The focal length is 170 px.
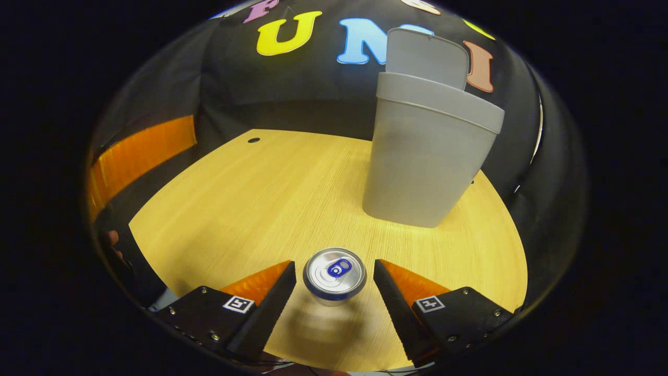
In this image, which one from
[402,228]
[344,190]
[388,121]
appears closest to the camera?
[388,121]

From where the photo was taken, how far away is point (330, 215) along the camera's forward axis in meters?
0.332

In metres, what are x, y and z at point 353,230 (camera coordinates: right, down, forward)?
(0.034, 0.080, 0.308)

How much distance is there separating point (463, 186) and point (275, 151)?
54.6 centimetres

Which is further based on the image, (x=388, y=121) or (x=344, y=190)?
(x=344, y=190)

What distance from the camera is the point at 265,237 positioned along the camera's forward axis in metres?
0.281

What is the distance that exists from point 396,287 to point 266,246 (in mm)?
244

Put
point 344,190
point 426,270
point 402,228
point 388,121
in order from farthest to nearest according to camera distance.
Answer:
point 344,190 > point 402,228 > point 426,270 > point 388,121

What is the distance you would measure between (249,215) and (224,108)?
71.4cm

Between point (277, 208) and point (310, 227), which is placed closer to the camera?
point (310, 227)

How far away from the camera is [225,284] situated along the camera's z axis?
0.637ft

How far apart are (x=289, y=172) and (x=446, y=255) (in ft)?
1.459

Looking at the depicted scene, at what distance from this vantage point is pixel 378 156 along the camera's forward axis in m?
0.255

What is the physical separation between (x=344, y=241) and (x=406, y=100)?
271 mm

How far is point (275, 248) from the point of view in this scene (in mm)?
265

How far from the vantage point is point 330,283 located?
127 mm

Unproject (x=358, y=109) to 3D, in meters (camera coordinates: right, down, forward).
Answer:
(0.083, -0.349, 0.539)

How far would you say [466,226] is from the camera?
12.03 inches

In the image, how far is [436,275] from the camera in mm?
223

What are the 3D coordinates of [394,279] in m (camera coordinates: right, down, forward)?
(0.045, 0.075, 0.105)

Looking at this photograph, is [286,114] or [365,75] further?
[286,114]

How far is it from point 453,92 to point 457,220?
32.9 cm

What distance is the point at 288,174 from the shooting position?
0.437 meters
